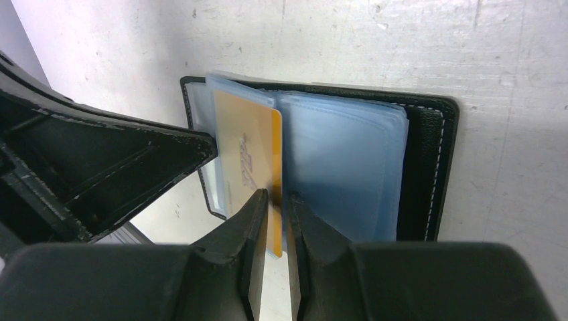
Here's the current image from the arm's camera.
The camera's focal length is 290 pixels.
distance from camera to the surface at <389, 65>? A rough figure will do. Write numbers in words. Ten centimetres
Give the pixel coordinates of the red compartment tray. No red compartment tray in view
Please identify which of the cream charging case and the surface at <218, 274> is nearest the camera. Not found
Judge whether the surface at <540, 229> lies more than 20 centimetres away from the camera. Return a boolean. False
